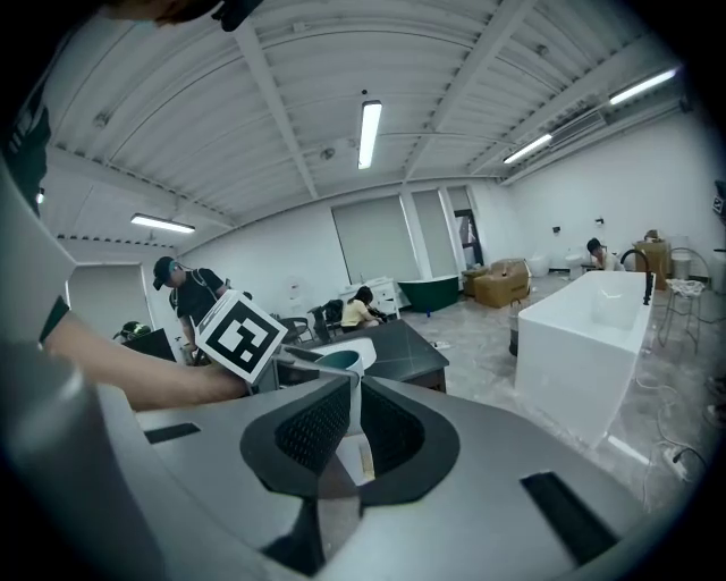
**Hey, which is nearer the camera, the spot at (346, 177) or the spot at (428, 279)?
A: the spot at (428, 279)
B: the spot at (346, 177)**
B

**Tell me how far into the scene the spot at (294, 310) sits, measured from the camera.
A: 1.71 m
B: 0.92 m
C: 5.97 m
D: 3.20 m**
D

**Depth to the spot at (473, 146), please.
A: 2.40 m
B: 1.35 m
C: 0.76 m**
A

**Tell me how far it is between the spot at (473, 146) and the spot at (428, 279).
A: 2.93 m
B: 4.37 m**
A

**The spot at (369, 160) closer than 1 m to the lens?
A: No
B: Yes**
A

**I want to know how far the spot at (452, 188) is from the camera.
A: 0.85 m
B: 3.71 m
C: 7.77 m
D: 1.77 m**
B

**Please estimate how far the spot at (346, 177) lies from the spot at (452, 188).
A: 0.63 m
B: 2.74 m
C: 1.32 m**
B

